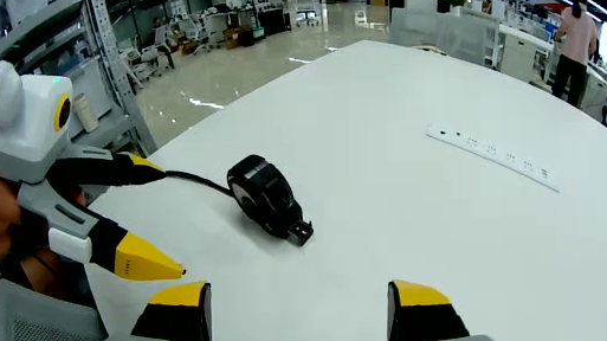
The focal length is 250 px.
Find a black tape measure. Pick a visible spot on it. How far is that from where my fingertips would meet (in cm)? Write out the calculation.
Where the fingertips would meet: pixel (309, 282), depth ≈ 12.5 cm
Black tape measure: pixel (259, 187), depth ≈ 26.0 cm
Ahead = object depth - fingertip depth = 26.0 - 12.5 = 13.5 cm
Right of the fingertips ≈ -4.9 cm
Down from the fingertips ≈ -4.1 cm
Total distance = √(ahead² + right² + down²) = √(13.5² + (-4.9)² + (-4.1)²) = 14.9 cm
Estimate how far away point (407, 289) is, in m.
0.084
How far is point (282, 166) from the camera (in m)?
0.393
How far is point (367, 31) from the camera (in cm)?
432.5
